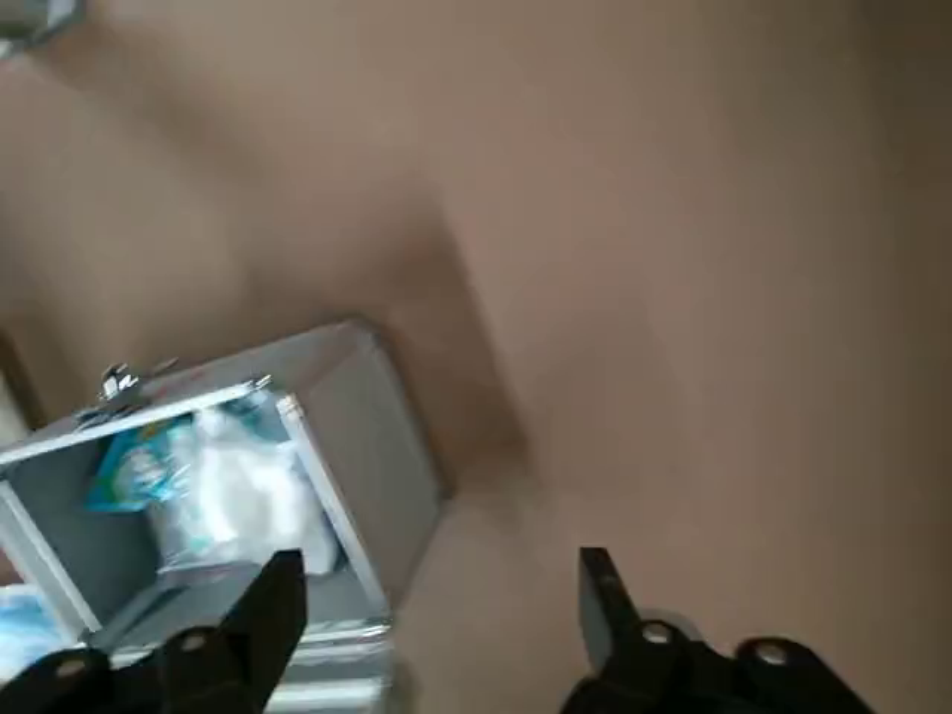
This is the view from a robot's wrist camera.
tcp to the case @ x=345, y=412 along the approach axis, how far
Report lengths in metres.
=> 0.149
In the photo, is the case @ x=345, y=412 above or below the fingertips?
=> above
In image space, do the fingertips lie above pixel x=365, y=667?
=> yes
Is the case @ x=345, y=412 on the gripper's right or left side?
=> left
